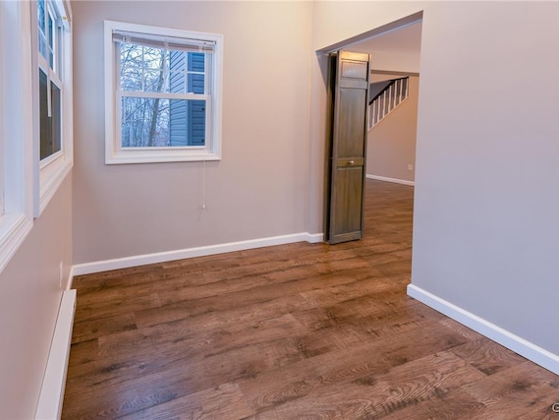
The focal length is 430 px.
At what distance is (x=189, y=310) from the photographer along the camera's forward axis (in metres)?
2.77

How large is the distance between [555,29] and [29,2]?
2.20m

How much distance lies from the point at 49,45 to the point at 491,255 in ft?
9.10

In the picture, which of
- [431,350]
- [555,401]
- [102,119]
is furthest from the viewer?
[102,119]

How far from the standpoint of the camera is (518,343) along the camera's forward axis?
7.58 feet

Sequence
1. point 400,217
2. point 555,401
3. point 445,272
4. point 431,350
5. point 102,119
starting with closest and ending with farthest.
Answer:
1. point 555,401
2. point 431,350
3. point 445,272
4. point 102,119
5. point 400,217

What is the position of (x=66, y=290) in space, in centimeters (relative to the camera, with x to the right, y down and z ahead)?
(-138, 52, 278)

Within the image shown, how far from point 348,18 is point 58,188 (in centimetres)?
262

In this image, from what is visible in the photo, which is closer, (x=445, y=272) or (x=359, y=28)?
(x=445, y=272)

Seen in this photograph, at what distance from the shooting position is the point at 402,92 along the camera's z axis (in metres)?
9.86

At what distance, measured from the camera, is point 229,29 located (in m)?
3.74

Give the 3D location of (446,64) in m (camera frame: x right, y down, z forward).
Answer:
(1.01, -0.88, 2.63)

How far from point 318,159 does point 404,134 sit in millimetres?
6029

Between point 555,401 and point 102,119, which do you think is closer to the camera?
point 555,401

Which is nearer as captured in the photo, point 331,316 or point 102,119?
point 331,316

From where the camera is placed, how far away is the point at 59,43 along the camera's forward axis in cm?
293

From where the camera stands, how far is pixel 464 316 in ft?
8.62

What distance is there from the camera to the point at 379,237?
4798mm

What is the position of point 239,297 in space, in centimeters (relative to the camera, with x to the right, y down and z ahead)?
(-28, 61, 299)

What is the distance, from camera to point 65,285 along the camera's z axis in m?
2.77

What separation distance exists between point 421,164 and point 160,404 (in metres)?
2.11

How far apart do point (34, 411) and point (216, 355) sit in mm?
925

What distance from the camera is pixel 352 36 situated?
3.53m
